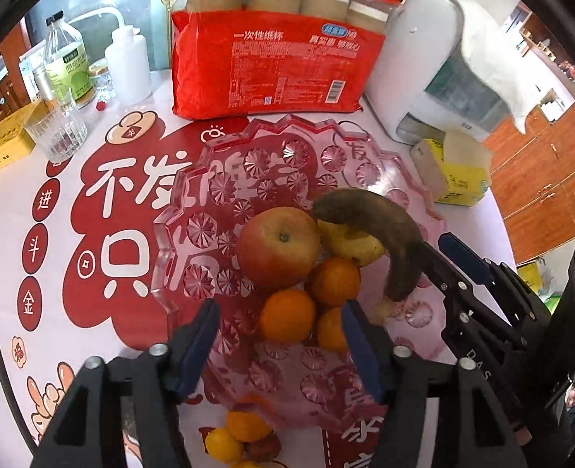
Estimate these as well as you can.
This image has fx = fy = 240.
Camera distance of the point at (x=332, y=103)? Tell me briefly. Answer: Close to 316 millimetres.
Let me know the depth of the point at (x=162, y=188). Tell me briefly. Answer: It's 231 millimetres away.
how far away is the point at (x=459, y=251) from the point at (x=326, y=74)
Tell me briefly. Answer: That's roughly 263 millimetres.
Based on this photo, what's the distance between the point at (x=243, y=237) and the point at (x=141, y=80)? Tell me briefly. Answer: About 299 millimetres, straight-line.
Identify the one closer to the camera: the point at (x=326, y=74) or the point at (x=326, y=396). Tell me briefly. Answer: The closer one is the point at (x=326, y=396).
